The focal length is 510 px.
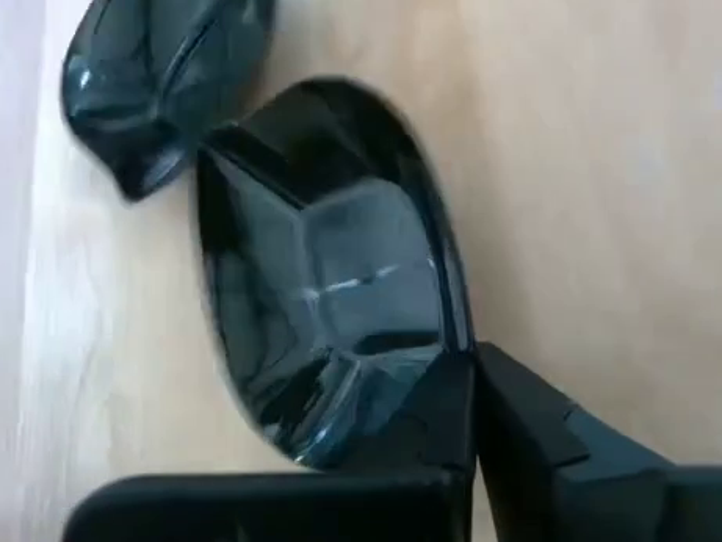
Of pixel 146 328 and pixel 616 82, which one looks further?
pixel 146 328

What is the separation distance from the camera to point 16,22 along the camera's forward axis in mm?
258

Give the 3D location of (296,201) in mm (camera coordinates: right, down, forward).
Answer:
(-16, -18, 131)

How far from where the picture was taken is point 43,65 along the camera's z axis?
0.24 metres

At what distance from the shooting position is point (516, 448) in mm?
69

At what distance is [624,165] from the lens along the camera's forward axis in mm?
121

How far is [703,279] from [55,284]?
21.7 centimetres

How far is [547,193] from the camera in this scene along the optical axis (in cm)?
12.9

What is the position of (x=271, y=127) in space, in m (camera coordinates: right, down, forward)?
(-0.023, -0.037, 0.134)

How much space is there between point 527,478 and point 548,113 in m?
0.10

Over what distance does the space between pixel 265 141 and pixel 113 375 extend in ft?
0.34

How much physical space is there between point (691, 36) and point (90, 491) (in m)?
0.23

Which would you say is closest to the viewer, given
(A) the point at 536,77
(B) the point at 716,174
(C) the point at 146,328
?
(B) the point at 716,174

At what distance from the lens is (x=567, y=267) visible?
0.402ft

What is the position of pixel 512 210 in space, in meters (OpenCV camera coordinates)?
(0.041, -0.016, 0.132)

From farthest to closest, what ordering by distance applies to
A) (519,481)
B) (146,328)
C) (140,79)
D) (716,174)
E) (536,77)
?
(146,328)
(140,79)
(536,77)
(716,174)
(519,481)

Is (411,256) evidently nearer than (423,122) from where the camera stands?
Yes

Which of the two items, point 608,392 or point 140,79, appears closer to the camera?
point 608,392

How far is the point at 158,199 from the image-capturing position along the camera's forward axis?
19.1cm

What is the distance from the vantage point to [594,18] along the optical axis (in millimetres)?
133

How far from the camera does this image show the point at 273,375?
129 millimetres

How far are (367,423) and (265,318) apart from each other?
1.50 inches

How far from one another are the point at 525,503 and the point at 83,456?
0.542ft
